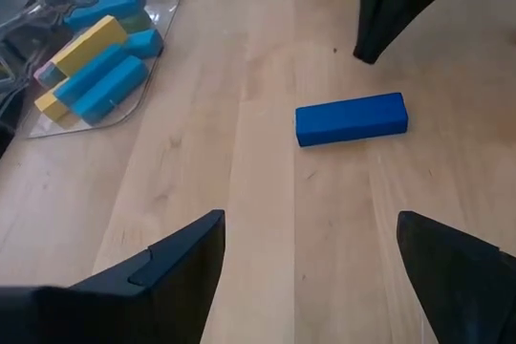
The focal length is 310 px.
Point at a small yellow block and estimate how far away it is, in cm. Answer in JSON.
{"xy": [105, 33], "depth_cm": 30.1}
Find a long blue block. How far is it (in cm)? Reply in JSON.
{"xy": [69, 92], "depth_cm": 28.9}
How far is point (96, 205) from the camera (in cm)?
23.7
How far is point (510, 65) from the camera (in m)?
0.206
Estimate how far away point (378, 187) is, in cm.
18.6
